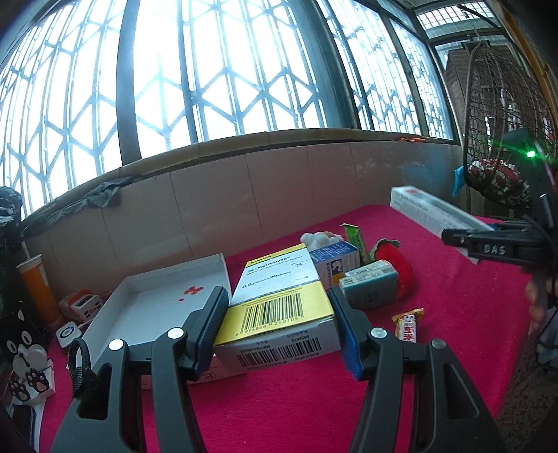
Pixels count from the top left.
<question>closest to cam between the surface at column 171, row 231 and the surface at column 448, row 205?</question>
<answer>the surface at column 448, row 205</answer>
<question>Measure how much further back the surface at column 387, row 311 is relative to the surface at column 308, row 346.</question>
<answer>0.158 m</answer>
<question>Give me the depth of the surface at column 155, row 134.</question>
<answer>0.599 m</answer>
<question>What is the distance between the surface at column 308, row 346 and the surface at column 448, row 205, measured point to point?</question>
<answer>0.257 m</answer>
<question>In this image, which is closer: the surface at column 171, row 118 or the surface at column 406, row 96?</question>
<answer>the surface at column 171, row 118</answer>
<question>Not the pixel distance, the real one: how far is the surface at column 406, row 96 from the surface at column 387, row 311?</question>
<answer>1.736 m</answer>
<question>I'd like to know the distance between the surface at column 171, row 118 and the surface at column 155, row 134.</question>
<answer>0.080 m</answer>
